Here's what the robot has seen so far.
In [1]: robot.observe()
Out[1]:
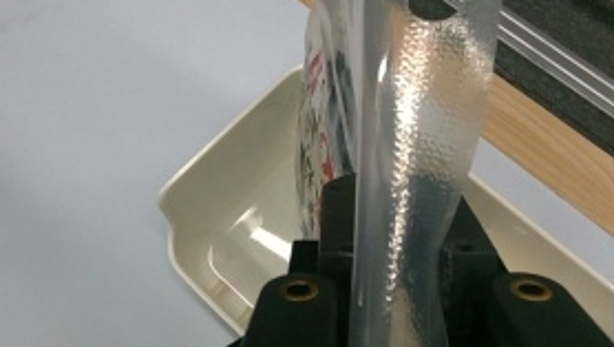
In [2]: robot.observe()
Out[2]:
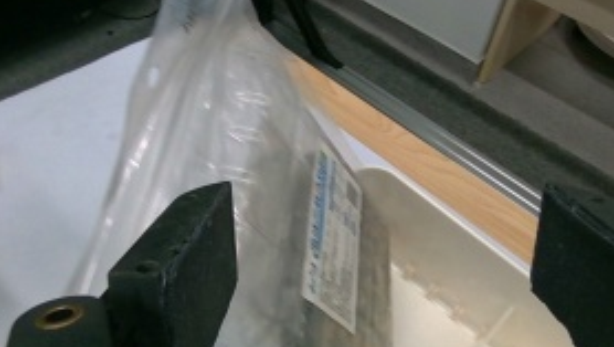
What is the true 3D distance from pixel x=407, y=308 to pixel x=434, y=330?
~0.026m
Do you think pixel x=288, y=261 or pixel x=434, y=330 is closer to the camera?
Pixel x=288, y=261
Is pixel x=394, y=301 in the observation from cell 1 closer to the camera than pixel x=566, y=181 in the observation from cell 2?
Yep
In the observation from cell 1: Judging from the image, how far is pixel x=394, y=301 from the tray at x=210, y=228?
~0.258m
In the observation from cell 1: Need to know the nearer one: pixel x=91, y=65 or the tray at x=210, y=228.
The tray at x=210, y=228
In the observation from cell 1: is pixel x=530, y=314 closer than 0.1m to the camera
Yep
